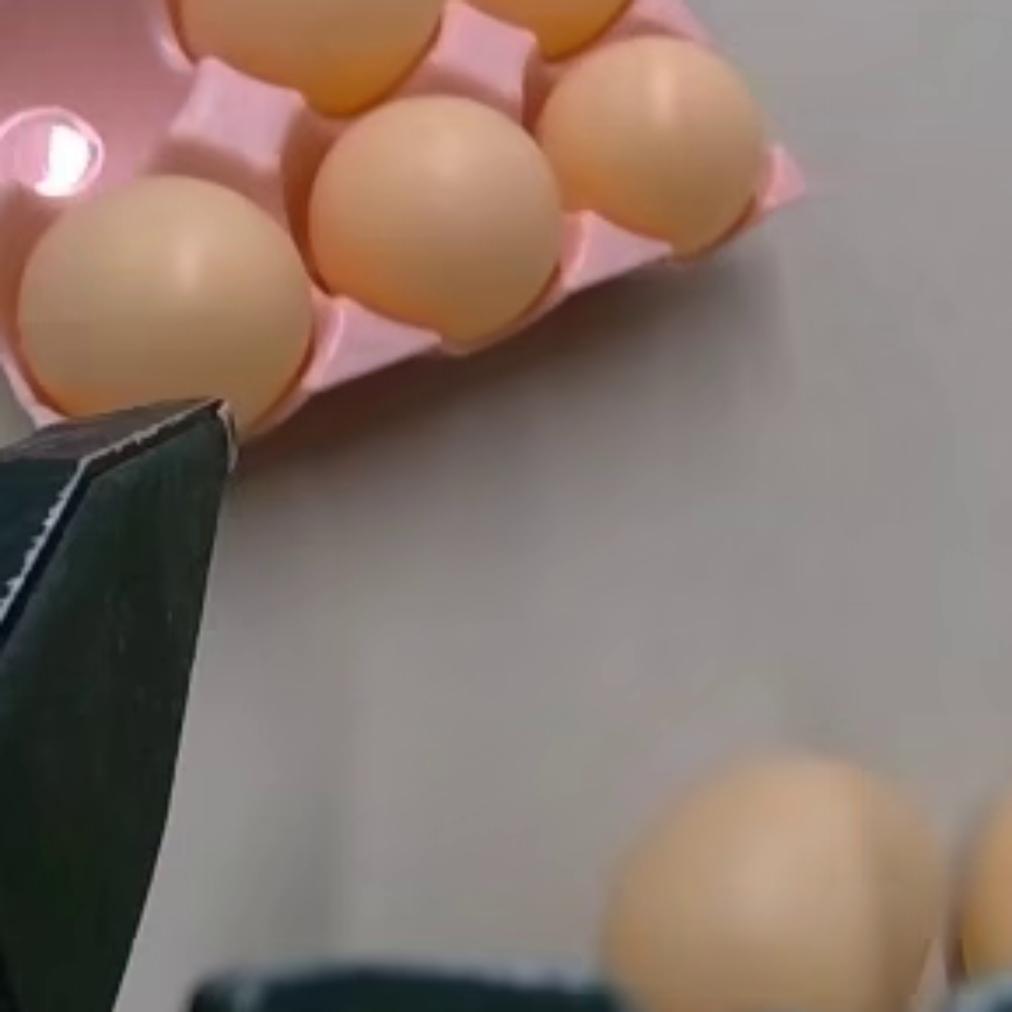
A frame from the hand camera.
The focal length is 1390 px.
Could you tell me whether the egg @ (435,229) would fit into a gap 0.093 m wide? Yes.
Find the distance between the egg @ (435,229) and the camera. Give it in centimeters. ~20.5 cm.
